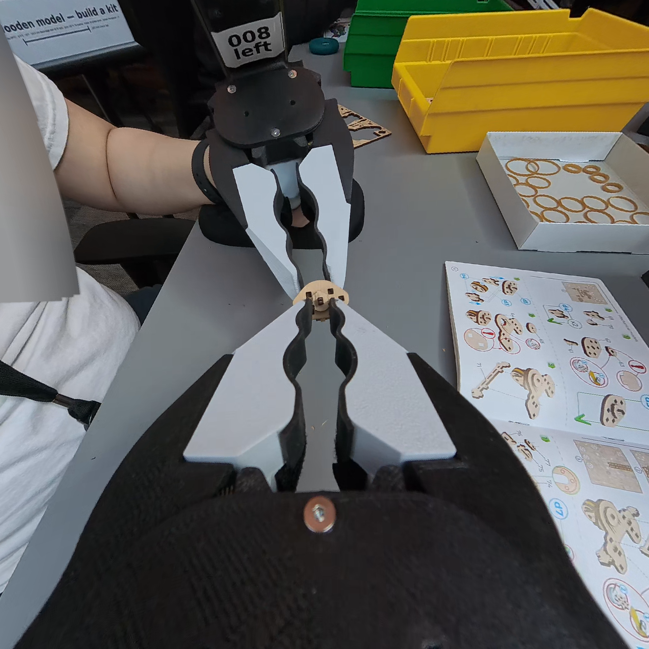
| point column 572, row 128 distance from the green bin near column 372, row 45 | 0.37 meters. |
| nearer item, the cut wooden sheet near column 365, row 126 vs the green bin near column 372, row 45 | The cut wooden sheet. |
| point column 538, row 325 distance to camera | 0.22 meters. |
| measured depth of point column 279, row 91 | 0.17 meters. |
